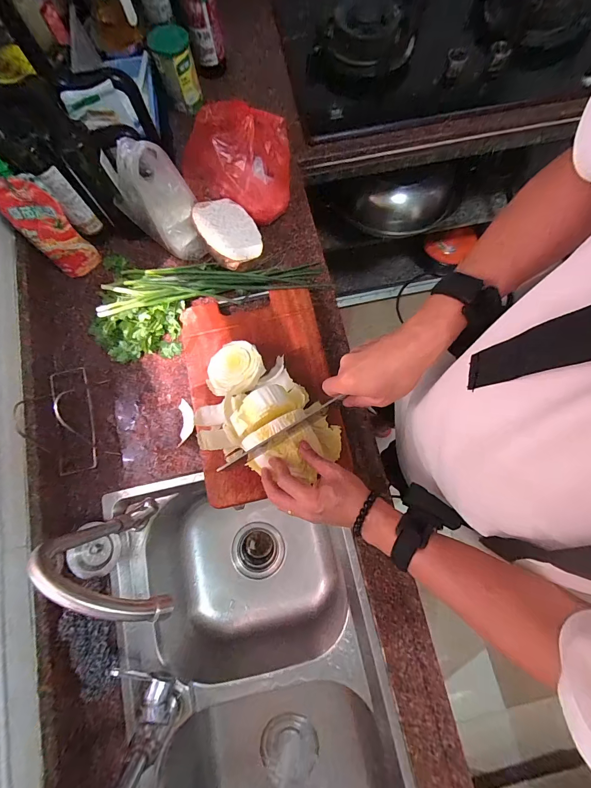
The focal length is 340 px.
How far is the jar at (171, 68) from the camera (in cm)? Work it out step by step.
Opposite edges: (164, 24), (186, 113)
True size ≈ 18.9 cm
Size in pixels = √((186 − 164)² + (113 − 24)²) = 92 px
Distance from the camera = focal length × true size / size in pixels = 340 × 18.9 / 92 = 69.8 cm
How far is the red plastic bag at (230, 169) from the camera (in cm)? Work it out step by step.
Opposite edges: (258, 108), (258, 225)
True size ≈ 21.4 cm
Size in pixels = 225 − 108 = 117 px
Distance from the camera = focal length × true size / size in pixels = 340 × 21.4 / 117 = 62.2 cm
